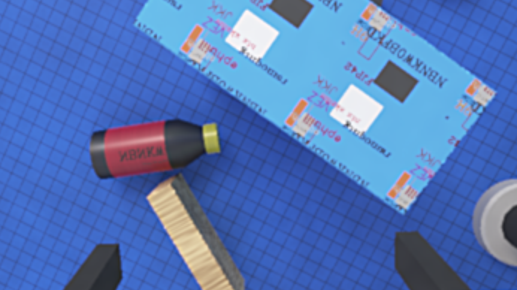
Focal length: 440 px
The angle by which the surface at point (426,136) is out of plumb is 90°.
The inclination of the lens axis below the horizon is 82°.
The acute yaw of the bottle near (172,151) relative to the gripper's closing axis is 6°.
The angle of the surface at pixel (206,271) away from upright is 90°.
